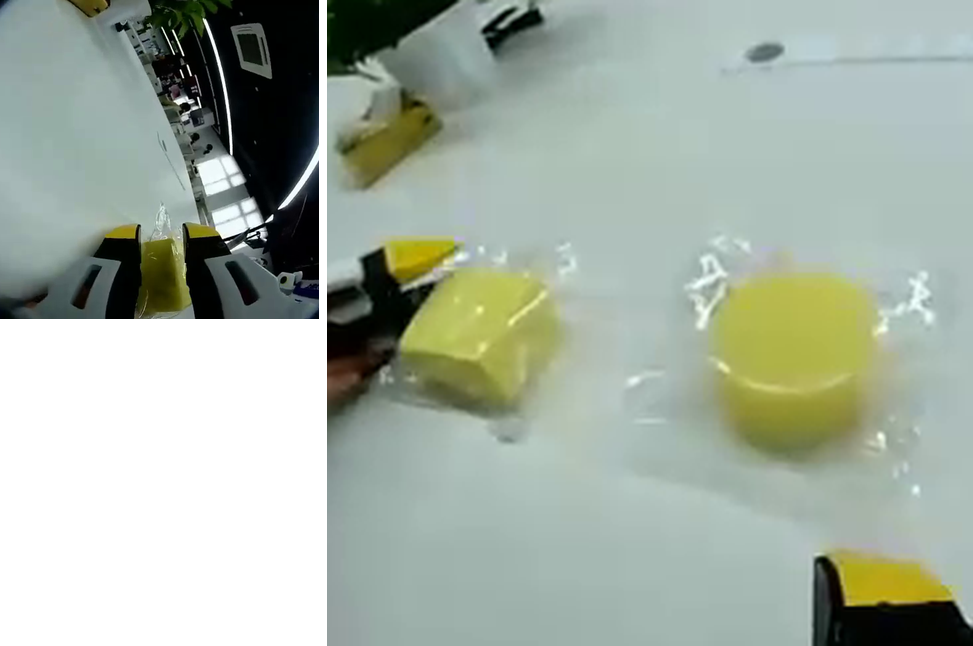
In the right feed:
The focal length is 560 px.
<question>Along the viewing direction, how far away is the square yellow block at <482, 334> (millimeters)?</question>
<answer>Close to 309 mm.</answer>
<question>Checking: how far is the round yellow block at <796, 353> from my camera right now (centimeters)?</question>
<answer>I'd say 23.4 cm.</answer>
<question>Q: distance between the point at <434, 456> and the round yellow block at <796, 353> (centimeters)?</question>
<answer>About 22.1 cm apart.</answer>
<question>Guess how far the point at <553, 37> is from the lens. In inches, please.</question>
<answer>Depth: 29.4 in.</answer>
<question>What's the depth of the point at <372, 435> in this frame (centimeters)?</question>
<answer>It's about 34.5 cm away.</answer>
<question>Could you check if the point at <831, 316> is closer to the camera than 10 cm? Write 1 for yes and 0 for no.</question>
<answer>0</answer>
